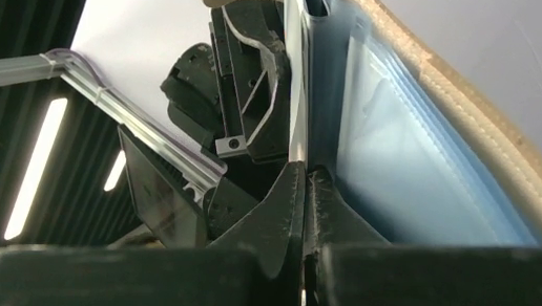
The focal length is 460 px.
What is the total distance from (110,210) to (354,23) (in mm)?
4550

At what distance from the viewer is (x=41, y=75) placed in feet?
2.642

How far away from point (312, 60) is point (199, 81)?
23.3 cm

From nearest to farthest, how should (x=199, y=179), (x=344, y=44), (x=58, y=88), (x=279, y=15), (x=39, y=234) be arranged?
(x=344, y=44) → (x=279, y=15) → (x=199, y=179) → (x=58, y=88) → (x=39, y=234)

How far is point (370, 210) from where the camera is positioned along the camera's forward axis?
120 mm

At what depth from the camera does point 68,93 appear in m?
2.940

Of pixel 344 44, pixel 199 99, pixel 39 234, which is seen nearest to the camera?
pixel 344 44

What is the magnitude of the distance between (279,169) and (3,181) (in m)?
3.044

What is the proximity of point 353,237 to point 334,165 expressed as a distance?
0.055 m

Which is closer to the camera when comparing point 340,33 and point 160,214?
point 340,33

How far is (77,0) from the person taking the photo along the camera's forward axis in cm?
245.9

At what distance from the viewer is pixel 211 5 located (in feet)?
0.675

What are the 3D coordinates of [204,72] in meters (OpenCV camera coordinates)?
(-0.049, -0.060, 0.342)

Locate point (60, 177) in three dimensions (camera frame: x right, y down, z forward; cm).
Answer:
(-149.6, 16.8, 341.6)

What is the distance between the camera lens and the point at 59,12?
94.63 inches

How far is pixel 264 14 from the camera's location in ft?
0.810

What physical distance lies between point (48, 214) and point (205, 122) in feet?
11.981

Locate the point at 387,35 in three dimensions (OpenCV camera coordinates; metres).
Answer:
(0.025, -0.026, 0.095)

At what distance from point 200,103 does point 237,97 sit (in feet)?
0.336

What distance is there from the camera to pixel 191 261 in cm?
3.5

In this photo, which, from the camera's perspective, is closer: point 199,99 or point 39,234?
point 199,99

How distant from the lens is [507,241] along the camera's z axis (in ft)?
0.229

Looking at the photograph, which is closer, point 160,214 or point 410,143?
point 410,143
